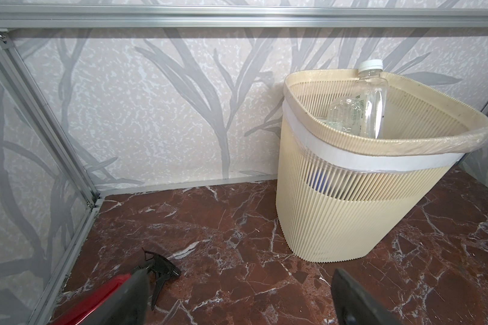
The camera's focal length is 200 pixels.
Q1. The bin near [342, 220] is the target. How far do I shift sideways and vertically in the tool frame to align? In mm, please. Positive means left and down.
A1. (-166, 129)

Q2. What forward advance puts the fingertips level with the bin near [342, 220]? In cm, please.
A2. 18.9

